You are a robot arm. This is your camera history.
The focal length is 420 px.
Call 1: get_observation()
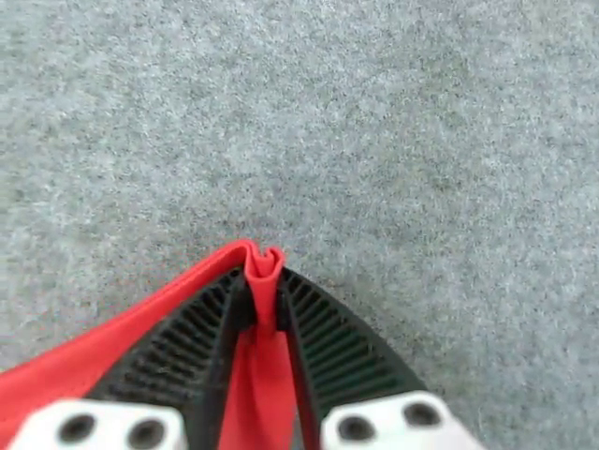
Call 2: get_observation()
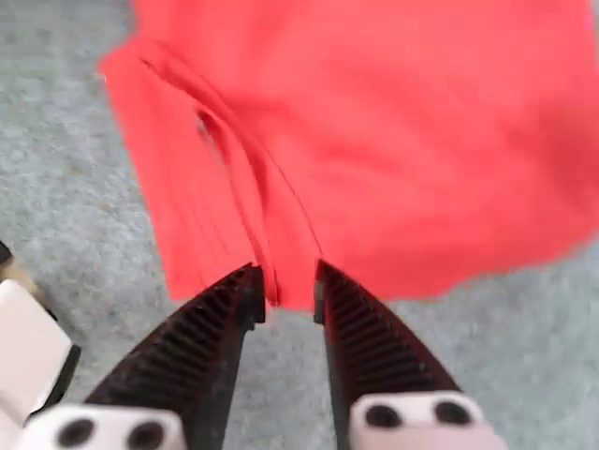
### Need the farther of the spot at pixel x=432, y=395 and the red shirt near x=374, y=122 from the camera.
The red shirt near x=374, y=122.

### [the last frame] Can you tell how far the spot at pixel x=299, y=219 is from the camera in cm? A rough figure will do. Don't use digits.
Twenty centimetres.

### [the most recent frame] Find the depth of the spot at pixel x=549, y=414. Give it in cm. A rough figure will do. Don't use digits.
Twenty-seven centimetres.

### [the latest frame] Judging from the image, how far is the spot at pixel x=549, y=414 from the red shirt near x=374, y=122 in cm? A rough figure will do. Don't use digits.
Twenty-three centimetres.

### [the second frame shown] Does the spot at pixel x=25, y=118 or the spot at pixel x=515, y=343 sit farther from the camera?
The spot at pixel x=515, y=343.

